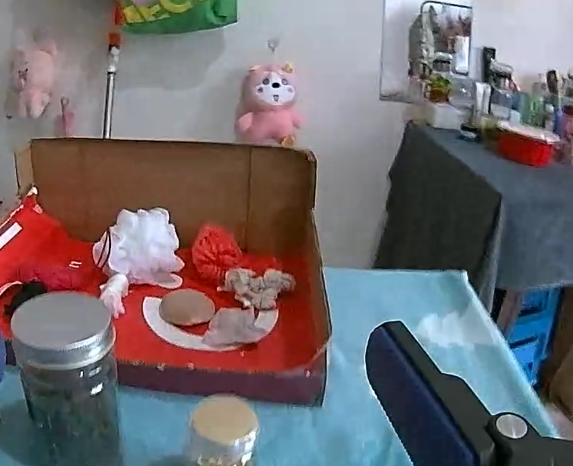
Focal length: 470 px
Taking pixel (378, 350) as the reference, how far behind it is pixel (414, 277) in depth? No need to be exact.

Approx. 19 inches.

How far away from the viewer does pixel (441, 33) sit? No need to be exact.

Approx. 52 inches.

I want to know how far pixel (106, 257) is from the camera. No need to be exact.

Approx. 18 inches.

What's the z-distance of pixel (517, 58) from the camera? No need to be exact.

Approx. 53 inches.

what is distance of pixel (437, 303) to the camera
No need to be exact.

Approx. 21 inches.

Pixel (2, 148) — depth? No need to be exact.

Approx. 56 inches.

Work out how far pixel (437, 303) is from pixel (2, 148). No need to be exact.

Approx. 60 inches.

